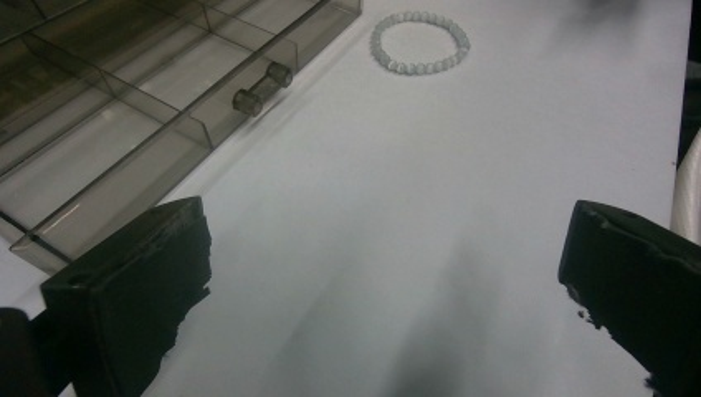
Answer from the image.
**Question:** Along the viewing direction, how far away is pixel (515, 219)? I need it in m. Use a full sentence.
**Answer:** The estimated depth of pixel (515, 219) from the camera is 0.155 meters.

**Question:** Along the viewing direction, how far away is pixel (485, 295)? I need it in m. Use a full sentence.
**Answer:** The estimated depth of pixel (485, 295) from the camera is 0.135 meters.

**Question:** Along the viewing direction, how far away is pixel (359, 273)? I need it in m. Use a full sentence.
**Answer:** The estimated depth of pixel (359, 273) from the camera is 0.138 meters.

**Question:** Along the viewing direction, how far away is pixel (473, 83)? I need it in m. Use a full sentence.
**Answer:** The estimated depth of pixel (473, 83) from the camera is 0.207 meters.

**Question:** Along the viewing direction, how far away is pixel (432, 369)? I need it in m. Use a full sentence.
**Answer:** The estimated depth of pixel (432, 369) from the camera is 0.119 meters.

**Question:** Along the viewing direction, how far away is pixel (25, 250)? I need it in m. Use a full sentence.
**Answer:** The estimated depth of pixel (25, 250) from the camera is 0.114 meters.

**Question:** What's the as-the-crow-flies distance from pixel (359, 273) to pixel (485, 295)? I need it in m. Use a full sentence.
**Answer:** In the real scene, pixel (359, 273) and pixel (485, 295) are separated by 0.048 meters, point to point.

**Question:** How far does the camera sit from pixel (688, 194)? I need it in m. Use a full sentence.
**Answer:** The z-distance from the camera to pixel (688, 194) is 0.173 meters.

